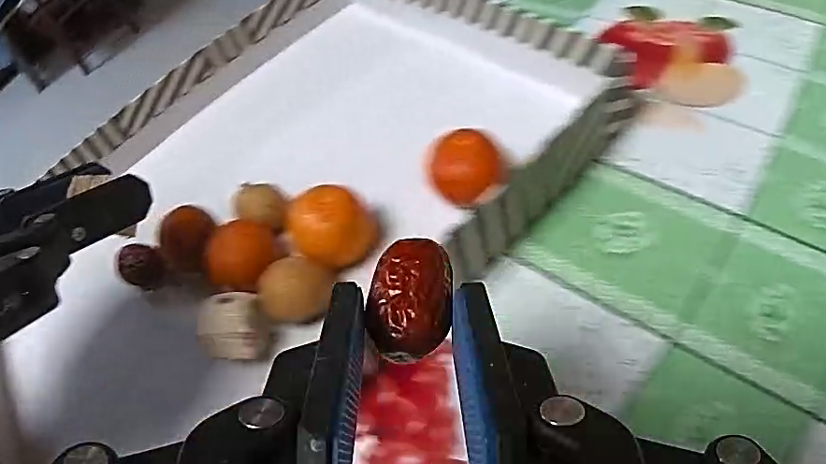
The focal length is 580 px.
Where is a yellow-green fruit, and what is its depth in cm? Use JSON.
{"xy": [296, 286], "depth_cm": 21.0}
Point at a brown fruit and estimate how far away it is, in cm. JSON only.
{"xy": [239, 253], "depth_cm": 23.0}
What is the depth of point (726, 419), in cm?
14.4
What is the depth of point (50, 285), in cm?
14.1
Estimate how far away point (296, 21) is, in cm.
37.0
